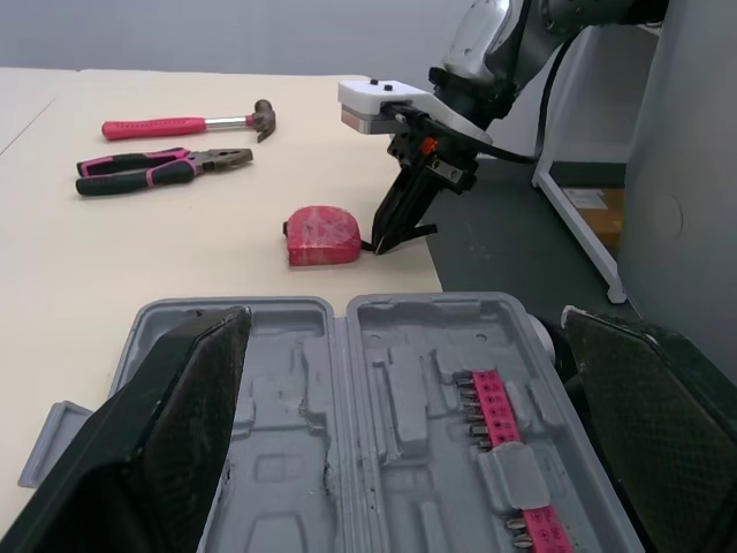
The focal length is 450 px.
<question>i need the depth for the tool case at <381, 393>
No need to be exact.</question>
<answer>26 cm.</answer>
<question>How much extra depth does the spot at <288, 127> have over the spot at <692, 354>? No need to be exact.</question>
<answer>44 cm.</answer>
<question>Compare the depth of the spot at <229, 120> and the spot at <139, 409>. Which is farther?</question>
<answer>The spot at <229, 120>.</answer>
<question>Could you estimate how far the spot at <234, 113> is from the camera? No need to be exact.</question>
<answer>53 cm.</answer>
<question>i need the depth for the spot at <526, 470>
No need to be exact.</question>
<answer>22 cm.</answer>
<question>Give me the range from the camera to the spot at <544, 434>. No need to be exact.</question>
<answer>25 cm.</answer>
